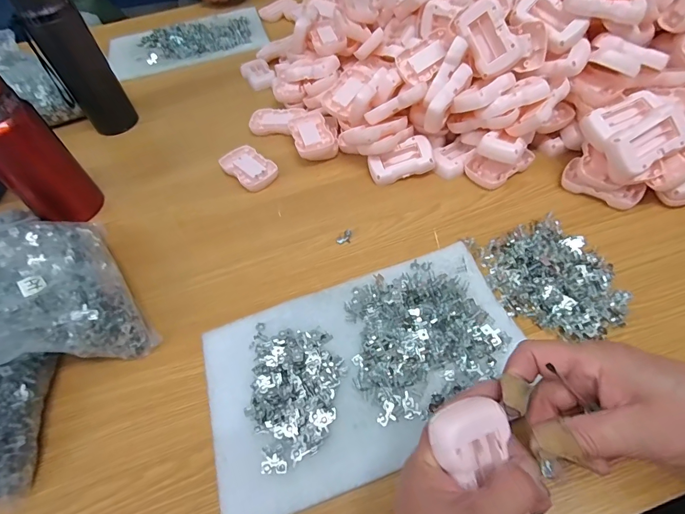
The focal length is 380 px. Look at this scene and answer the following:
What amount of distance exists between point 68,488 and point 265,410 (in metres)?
0.19

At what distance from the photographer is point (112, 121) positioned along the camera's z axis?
0.67 metres

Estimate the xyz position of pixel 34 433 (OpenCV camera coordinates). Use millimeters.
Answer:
(-288, 165, 360)

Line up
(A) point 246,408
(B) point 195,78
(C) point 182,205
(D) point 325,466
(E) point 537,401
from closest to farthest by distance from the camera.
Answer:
(E) point 537,401 → (D) point 325,466 → (A) point 246,408 → (C) point 182,205 → (B) point 195,78

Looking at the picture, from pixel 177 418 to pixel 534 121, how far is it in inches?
20.69

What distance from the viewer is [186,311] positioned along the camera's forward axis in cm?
43.3

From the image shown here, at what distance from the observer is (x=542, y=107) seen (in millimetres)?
477

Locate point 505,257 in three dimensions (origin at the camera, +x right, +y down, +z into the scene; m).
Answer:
(0.186, 0.001, 0.437)

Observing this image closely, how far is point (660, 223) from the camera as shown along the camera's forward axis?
46.8 centimetres

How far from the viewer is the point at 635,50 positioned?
0.48m

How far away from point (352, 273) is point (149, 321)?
0.23 metres

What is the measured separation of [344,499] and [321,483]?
2.2 centimetres

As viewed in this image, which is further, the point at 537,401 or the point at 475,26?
the point at 475,26

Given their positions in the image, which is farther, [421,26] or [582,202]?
[421,26]

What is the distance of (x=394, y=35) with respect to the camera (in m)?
0.66

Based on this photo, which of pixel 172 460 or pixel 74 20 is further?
pixel 74 20

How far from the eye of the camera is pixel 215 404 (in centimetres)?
36.3

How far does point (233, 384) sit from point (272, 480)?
0.09m

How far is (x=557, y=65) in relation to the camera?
489 millimetres

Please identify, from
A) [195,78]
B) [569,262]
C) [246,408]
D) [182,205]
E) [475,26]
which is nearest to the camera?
[246,408]

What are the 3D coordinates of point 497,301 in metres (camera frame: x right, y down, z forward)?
(0.162, 0.046, 0.402)

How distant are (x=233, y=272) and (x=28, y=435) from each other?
0.24 m

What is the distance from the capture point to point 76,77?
2.012 ft
